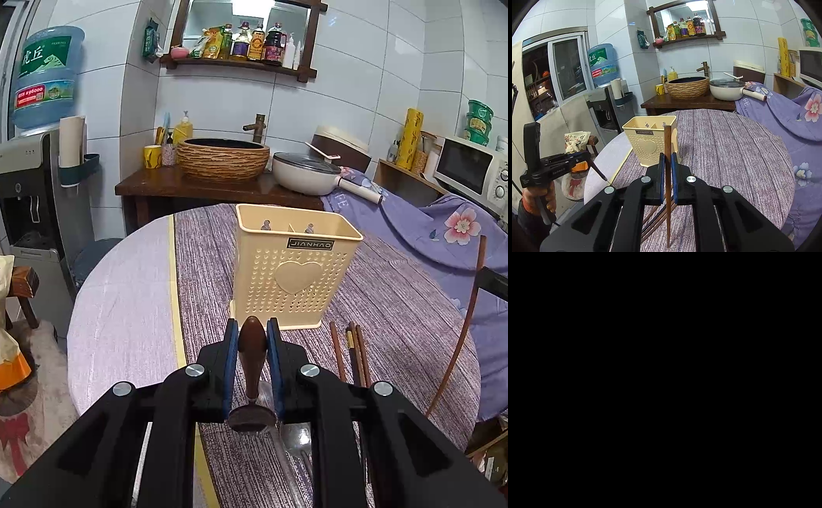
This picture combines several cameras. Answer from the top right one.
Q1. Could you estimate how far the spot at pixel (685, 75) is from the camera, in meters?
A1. The camera is 1.208 meters from the spot at pixel (685, 75).

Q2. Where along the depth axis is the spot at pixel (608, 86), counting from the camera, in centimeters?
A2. Somewhere near 89.0 centimeters.

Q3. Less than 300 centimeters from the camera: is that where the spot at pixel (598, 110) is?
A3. yep

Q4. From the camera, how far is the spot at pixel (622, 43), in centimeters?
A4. About 87.5 centimeters from the camera.

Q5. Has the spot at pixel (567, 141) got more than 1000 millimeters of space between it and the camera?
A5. nope

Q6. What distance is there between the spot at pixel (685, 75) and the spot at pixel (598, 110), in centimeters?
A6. That's roughly 98.3 centimeters.

